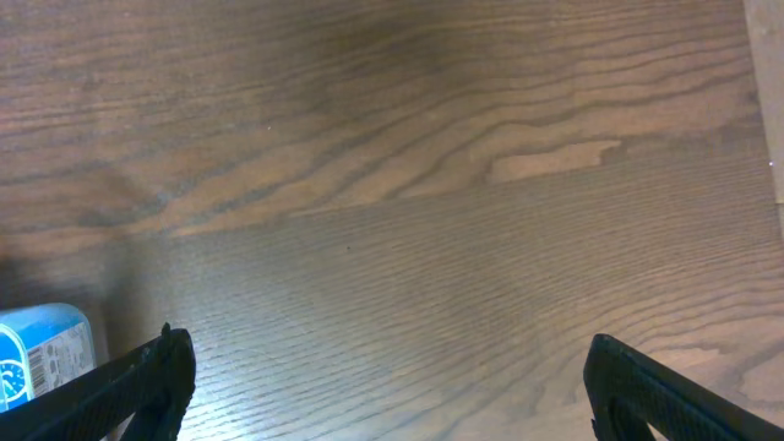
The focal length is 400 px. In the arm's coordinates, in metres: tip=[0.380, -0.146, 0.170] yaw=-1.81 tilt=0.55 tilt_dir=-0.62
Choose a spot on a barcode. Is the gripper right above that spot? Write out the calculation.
Barcode: at (37, 354)
Spot straight below the gripper: (329, 290)
Error right in the image ≈ -0.147 m
Error up in the image ≈ -0.026 m
Image right, in the arm's axes = (cos(yaw), sin(yaw)) = (cos(-1.81), sin(-1.81)) = (-0.237, -0.972)
Image up, in the arm's axes = (-sin(yaw), cos(yaw)) = (0.972, -0.237)
Move = error right * image right + error up * image up = -0.147 * (-0.237, -0.972) + (-0.026) * (0.972, -0.237) = (0.010, 0.149) m
Goal = tip + move = (0.380, -0.146) + (0.010, 0.149) = (0.390, 0.003) m
Length of the move = sqrt(0.010^2 + 0.149^2) = 0.149 m
Lined up (within 0.02 m)? 0.149 >= 0.02, so no
